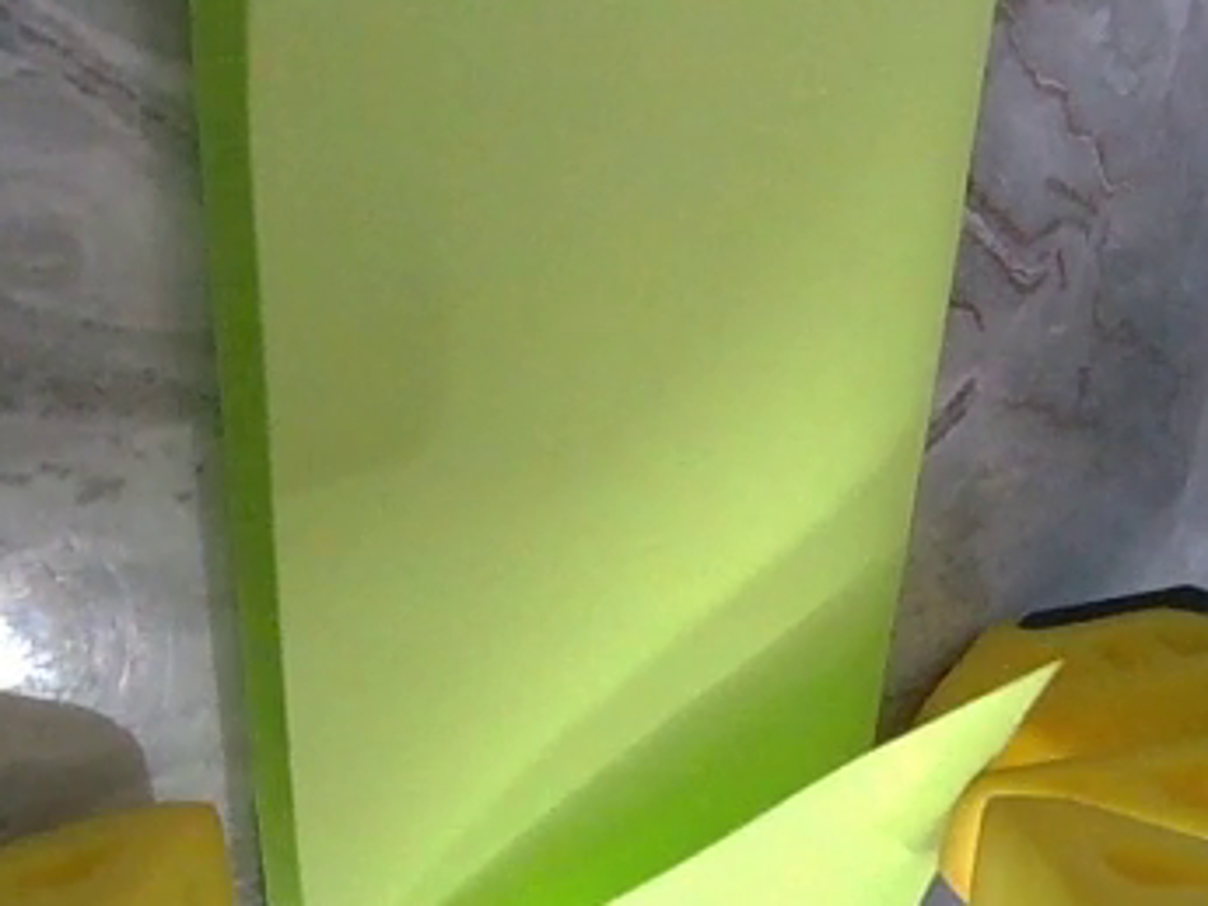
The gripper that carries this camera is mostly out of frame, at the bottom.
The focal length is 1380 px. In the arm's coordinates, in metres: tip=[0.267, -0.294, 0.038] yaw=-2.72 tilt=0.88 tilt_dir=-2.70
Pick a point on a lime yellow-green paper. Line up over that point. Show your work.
Lime yellow-green paper: at (596, 36)
Where the gripper would land: (396, 752)
Gap right in the picture ≈ 0.018 m
Gap up in the picture ≈ 0.051 m
Picture right, in the arm's axes = (cos(yaw), sin(yaw)) = (cos(-2.72), sin(-2.72)) = (-0.912, -0.409)
Picture up, in the arm's axes = (-sin(yaw), cos(yaw)) = (0.409, -0.912)
Move = gap right * picture right + gap up * picture up = 0.018 * (-0.912, -0.409) + 0.051 * (0.409, -0.912) = (0.004, -0.054) m
Target = tip + move = (0.267, -0.294) + (0.004, -0.054) = (0.271, -0.348) m
Distance to move = sqrt(0.004^2 + (-0.054)^2) = 0.054 m
Already lined up (within 0.02 m)? 0.054 >= 0.02, so no
